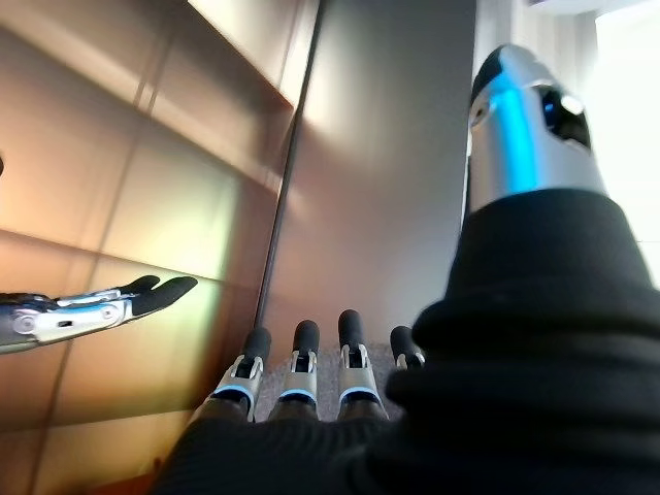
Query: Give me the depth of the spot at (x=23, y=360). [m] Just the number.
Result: 0.729
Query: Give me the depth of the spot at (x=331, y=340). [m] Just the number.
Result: 1.062
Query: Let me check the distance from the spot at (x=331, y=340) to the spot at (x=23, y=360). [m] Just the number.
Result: 0.791
